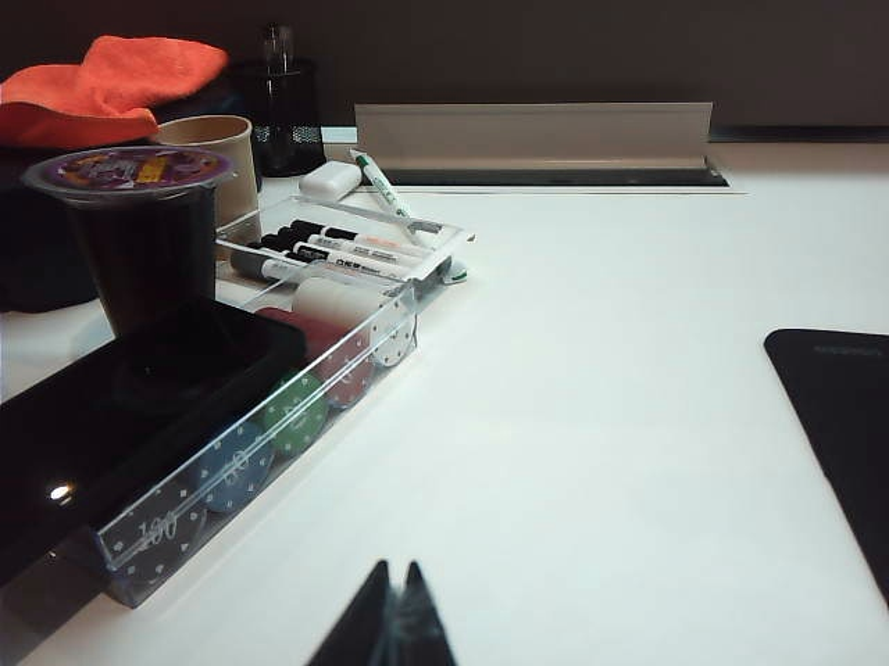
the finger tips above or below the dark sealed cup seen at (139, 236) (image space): Below.
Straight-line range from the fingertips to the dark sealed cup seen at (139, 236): 26.6 cm.
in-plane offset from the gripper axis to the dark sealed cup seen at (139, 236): 14.4 cm left, 2.6 cm down.
